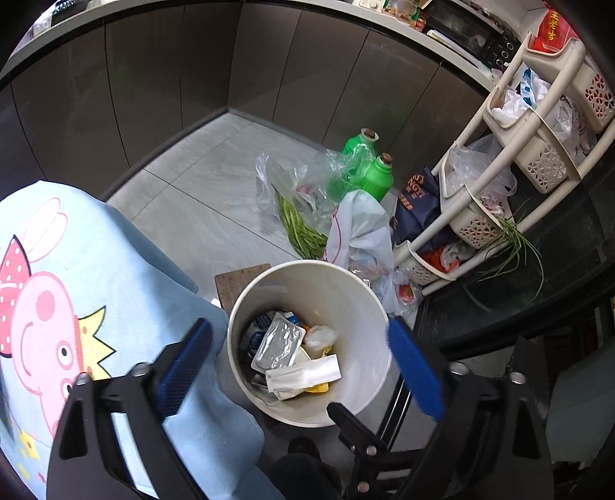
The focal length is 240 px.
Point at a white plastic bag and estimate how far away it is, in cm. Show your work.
Location: (359, 245)
Edge pixels: (331, 227), (391, 240)
Size in pixels = sqrt((391 - 331)^2 + (240 - 227)^2) = 61 px
Actual size ≈ 19.7 cm
Depth = focal length * actual size / size in pixels = 240 * 19.7 / 61 = 77.5 cm
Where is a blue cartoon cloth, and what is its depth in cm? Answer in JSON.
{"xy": [114, 309], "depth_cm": 12.3}
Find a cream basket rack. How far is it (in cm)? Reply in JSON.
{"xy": [404, 254], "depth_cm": 73.6}
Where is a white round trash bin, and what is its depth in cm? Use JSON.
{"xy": [321, 292], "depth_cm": 35.1}
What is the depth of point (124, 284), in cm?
13.4
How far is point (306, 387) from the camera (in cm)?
34.8
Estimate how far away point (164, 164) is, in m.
0.892
